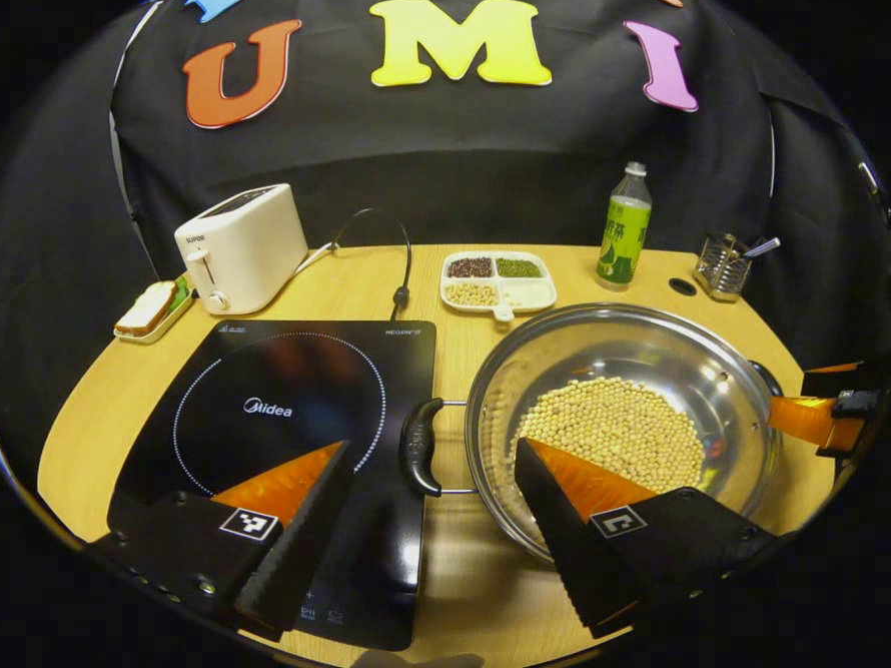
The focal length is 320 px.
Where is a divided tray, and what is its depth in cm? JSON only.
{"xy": [498, 282], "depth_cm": 44.1}
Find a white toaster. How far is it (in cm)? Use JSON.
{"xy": [241, 245], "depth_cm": 36.1}
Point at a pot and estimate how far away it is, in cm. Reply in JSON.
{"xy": [619, 419], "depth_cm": 24.0}
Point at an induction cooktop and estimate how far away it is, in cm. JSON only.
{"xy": [282, 419], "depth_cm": 21.9}
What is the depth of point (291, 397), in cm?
23.9
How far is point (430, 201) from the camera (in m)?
0.59
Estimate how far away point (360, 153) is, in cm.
52.8
